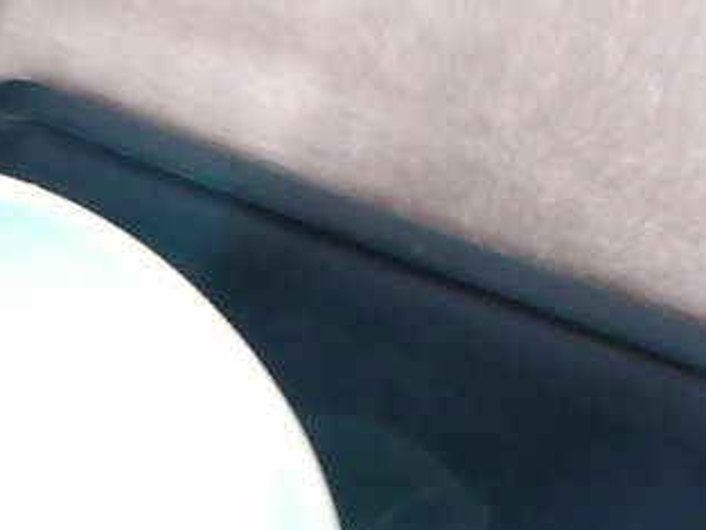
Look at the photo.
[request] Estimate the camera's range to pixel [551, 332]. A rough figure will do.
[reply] 24 centimeters.
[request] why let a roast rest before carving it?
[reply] Resting lets the juices settle back into the meat so less runs out when you cut it.
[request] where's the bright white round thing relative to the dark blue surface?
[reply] It's on or just above the dark blue surface, at the lower left of the view.
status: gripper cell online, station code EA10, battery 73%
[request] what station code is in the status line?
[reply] Station code EA10
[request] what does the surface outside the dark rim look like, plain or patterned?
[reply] It has a soft, blurry, mottled look with no clear pattern.
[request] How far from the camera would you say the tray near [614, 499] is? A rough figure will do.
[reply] 23 centimeters.
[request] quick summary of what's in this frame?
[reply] A blurry close-up of a bright white rounded object against a dark blue, raised-edge tray-like surface, with a pale pinkish-grey background beyond it.
